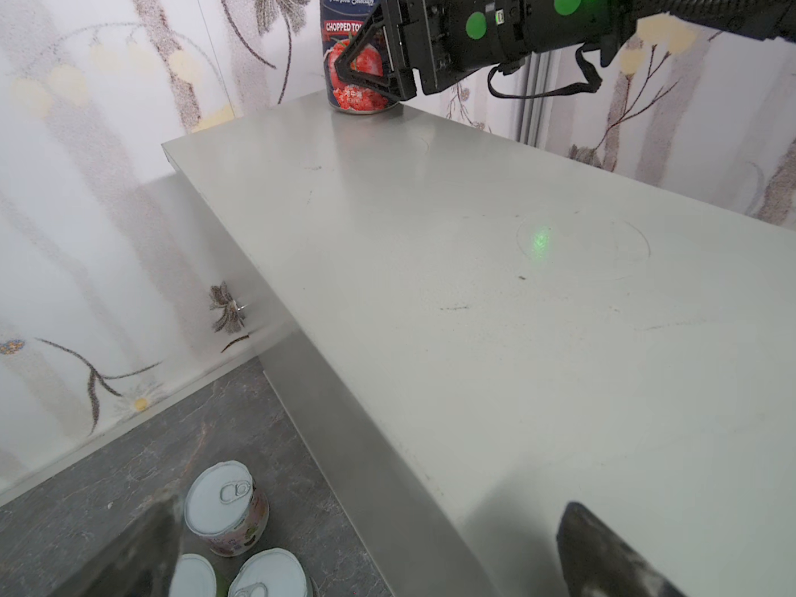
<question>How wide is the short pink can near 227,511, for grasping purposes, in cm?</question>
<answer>9.3 centimetres</answer>
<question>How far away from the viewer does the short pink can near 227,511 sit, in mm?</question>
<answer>404 millimetres</answer>
